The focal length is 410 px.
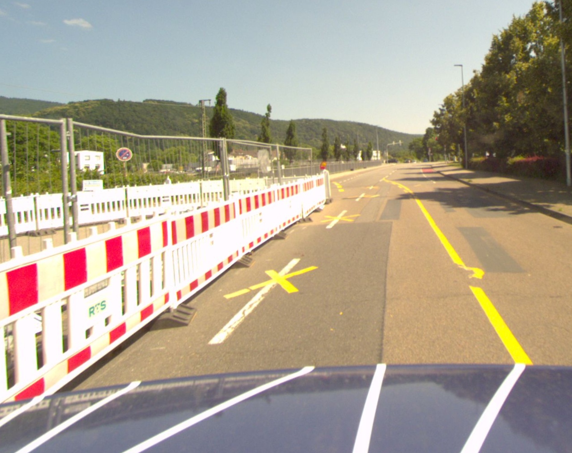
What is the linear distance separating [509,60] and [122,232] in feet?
78.2

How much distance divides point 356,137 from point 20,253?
6442cm

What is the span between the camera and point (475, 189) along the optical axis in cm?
1737

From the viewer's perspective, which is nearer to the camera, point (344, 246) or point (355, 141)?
point (344, 246)

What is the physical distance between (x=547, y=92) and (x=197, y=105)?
41.4 metres

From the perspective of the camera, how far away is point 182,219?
14.5 meters

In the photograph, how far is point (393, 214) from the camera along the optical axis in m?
12.0

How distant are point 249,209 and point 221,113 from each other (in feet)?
61.6

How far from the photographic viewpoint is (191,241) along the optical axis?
17.8 ft

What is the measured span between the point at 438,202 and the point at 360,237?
21.6 ft

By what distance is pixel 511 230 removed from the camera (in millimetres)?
8210

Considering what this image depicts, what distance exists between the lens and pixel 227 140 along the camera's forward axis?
24736mm

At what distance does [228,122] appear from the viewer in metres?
24.7

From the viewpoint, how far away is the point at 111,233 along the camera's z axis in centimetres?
1286

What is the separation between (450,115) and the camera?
168 feet

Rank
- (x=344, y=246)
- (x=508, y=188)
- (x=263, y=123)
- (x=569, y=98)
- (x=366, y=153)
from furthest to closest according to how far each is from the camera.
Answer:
(x=366, y=153) > (x=263, y=123) > (x=508, y=188) > (x=569, y=98) > (x=344, y=246)

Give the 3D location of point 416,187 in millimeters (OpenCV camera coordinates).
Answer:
(6861, -1974, 20671)

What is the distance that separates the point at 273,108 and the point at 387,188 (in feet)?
45.1

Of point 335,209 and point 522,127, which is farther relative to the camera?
point 522,127

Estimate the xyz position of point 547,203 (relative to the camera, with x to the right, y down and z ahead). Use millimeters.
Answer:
(7763, -545, 10910)

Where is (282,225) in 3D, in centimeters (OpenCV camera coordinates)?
(0, -4, 921)

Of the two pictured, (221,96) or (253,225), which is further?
(221,96)

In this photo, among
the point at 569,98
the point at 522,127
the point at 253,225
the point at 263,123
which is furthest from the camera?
the point at 263,123
